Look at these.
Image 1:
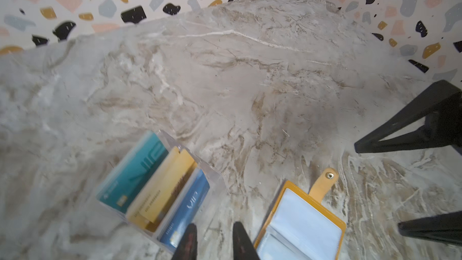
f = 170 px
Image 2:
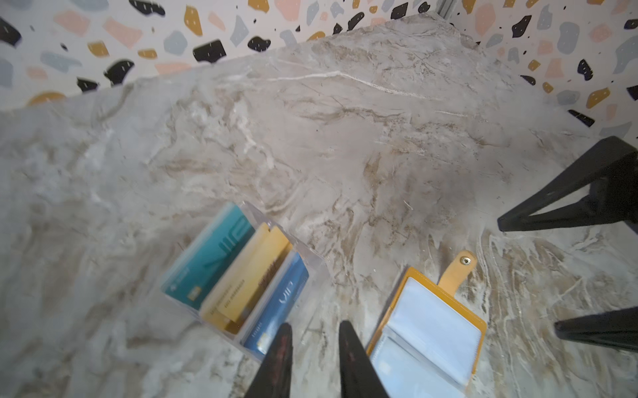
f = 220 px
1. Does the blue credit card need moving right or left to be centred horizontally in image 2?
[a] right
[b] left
a
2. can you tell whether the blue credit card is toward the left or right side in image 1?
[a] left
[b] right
a
